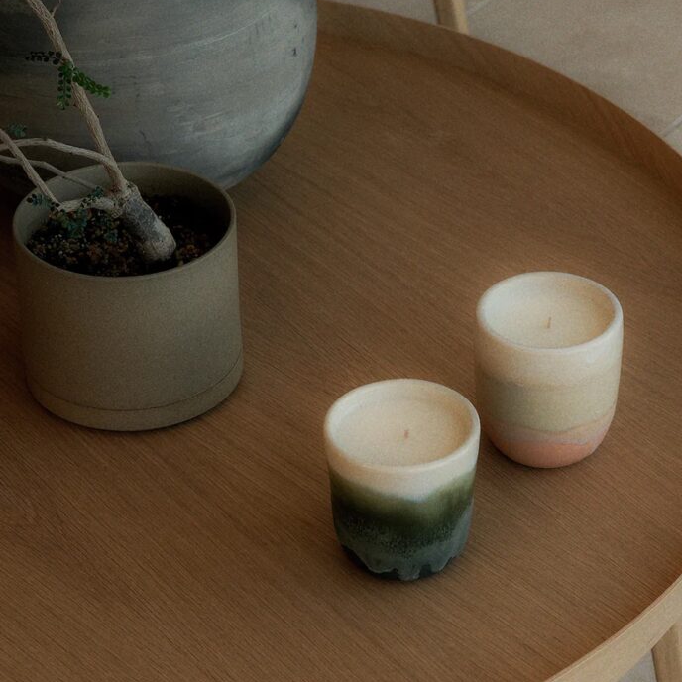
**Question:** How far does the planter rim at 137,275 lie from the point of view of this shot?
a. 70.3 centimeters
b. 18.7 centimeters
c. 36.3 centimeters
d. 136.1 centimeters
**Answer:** d. 136.1 centimeters

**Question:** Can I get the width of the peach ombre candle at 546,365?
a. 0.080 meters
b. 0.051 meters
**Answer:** a. 0.080 meters

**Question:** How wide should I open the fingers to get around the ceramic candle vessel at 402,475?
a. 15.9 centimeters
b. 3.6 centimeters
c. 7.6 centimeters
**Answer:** c. 7.6 centimeters

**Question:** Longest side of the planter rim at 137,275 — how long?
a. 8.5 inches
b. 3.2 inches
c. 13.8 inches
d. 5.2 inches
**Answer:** d. 5.2 inches

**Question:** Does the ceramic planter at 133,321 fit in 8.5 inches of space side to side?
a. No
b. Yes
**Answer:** b. Yes

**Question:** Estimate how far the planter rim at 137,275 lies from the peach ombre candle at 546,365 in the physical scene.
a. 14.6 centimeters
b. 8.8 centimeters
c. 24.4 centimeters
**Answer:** c. 24.4 centimeters

